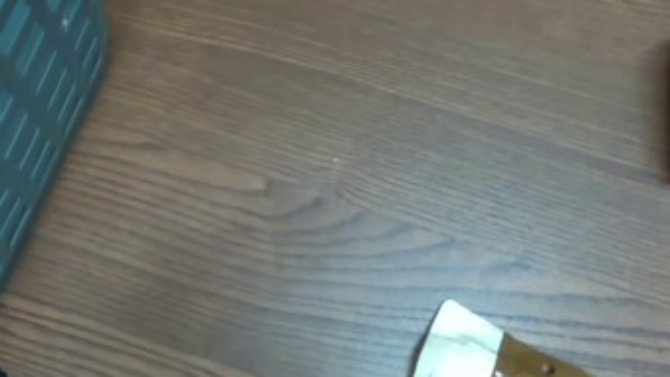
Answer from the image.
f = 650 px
> Pixel [26, 219] to pixel [108, 179], how far in inches? Answer in a sentence.
I get 2.6 in.
> Tell me the distance between the camera and pixel [619, 318]. [inches] Tell me briefly.
Looks like 17.0 in.
> Which one is less deep in the scene, pixel [223, 10] or pixel [30, 72]? Answer in a sentence.
Pretty sure it's pixel [30, 72].
